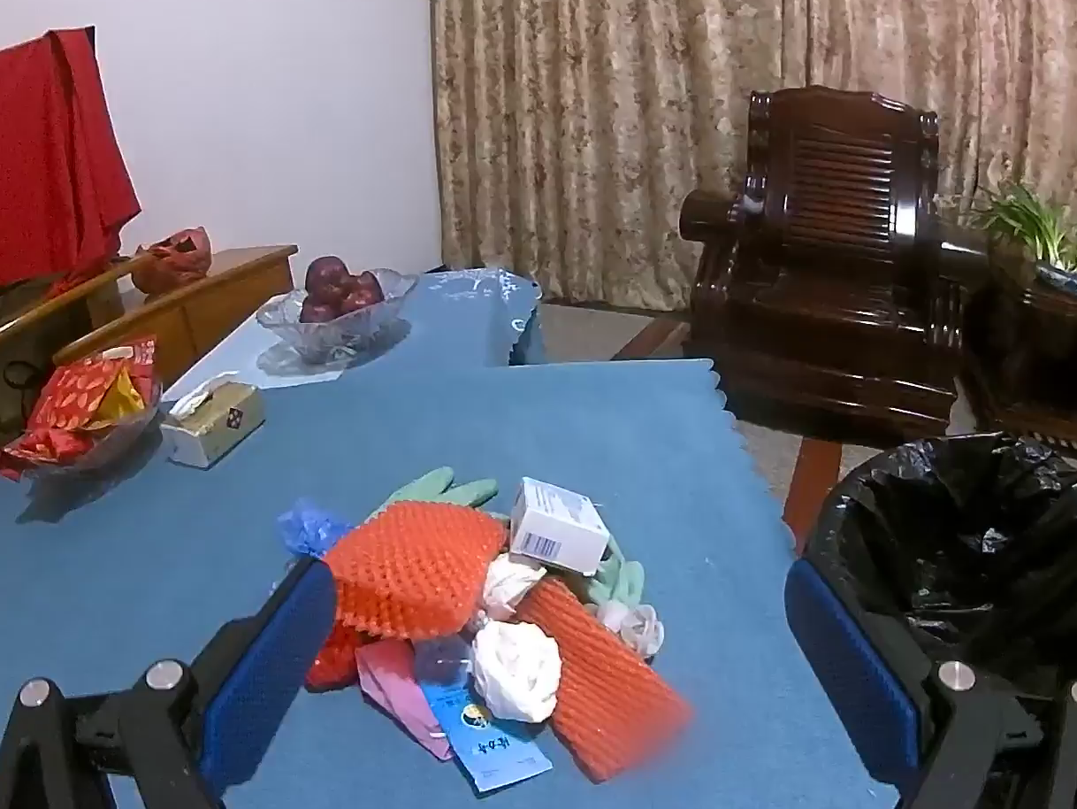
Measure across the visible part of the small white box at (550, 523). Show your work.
Actual size ~ 6.2 cm
Endpoints: (512, 511), (608, 543)
Size in pixels = sqrt((608 - 512)**2 + (543 - 511)**2) = 101 px
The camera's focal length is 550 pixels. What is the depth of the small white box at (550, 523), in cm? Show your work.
Distance from the camera = focal length * actual size / size in pixels = 550 * 6.2 / 101 = 33.8 cm
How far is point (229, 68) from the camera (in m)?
1.349
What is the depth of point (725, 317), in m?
1.396
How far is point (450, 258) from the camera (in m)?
2.715
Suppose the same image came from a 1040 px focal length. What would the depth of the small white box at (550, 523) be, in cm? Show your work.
Distance from the camera = focal length * actual size / size in pixels = 1040 * 6.2 / 101 = 63.8 cm
